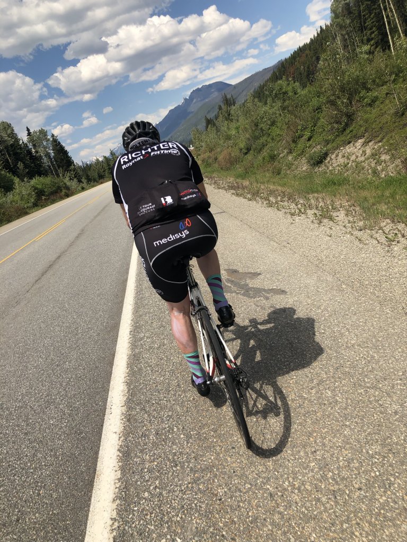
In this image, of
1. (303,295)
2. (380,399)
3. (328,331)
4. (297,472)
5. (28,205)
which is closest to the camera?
(297,472)

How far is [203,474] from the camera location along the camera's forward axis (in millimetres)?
2111

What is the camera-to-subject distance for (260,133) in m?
22.9

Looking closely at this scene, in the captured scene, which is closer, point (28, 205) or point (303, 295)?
point (303, 295)

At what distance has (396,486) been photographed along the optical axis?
1791 mm

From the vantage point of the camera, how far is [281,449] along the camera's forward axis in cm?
217

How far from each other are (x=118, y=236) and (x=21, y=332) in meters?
5.68

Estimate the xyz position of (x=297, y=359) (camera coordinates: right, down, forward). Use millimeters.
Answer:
(908, 852, 3006)

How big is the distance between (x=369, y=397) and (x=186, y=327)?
4.98 ft

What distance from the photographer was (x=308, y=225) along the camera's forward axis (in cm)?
696

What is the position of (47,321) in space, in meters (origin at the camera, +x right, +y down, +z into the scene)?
(-2.56, 0.82, 5.10)

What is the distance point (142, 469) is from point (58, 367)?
6.66ft

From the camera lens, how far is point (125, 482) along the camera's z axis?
2.17 m

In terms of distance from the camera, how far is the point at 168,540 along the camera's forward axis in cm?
177

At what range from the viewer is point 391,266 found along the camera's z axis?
427 centimetres

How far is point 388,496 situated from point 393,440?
1.32 ft

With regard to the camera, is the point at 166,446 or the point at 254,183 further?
the point at 254,183

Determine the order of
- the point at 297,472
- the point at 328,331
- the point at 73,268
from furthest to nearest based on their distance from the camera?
the point at 73,268 → the point at 328,331 → the point at 297,472

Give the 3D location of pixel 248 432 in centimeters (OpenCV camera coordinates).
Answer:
(31, 111, 214)

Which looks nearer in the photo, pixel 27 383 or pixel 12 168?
pixel 27 383

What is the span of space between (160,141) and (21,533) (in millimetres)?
3021

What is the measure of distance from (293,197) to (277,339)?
7.49m

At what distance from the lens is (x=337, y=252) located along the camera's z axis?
16.9 ft
